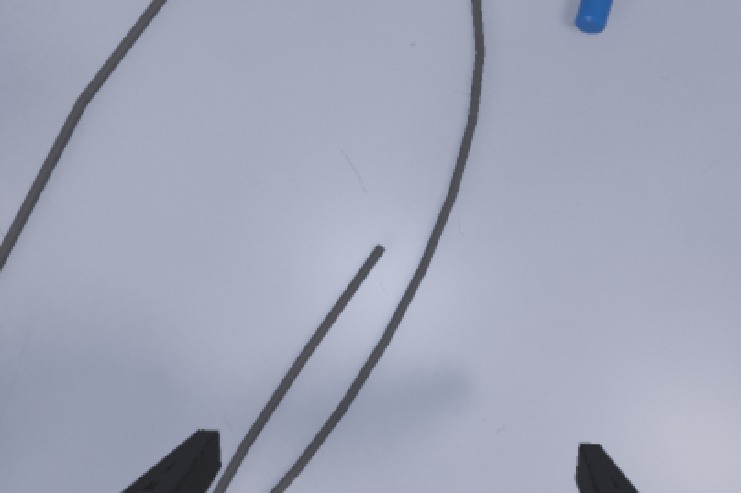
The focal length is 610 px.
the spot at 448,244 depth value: 202 mm
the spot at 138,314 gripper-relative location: 86 mm left, 17 mm up and 49 mm forward
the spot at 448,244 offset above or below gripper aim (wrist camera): 36 mm up
